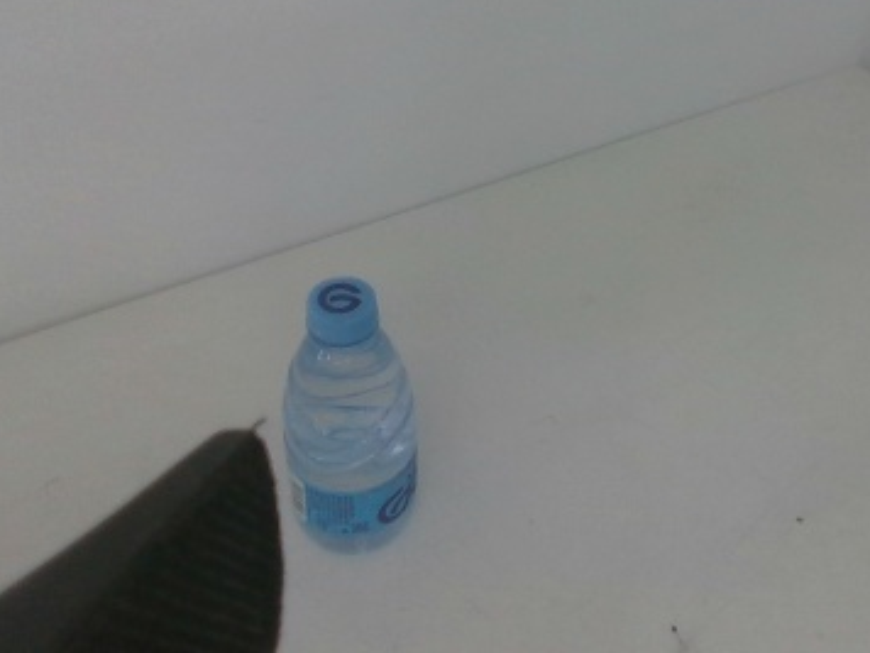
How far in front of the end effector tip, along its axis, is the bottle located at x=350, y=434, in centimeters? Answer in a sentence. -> The forward offset of the bottle located at x=350, y=434 from the gripper's fingertips along the approach axis is 35.6 cm.
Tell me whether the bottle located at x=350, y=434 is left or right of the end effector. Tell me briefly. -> The bottle located at x=350, y=434 lies to the gripper's left.
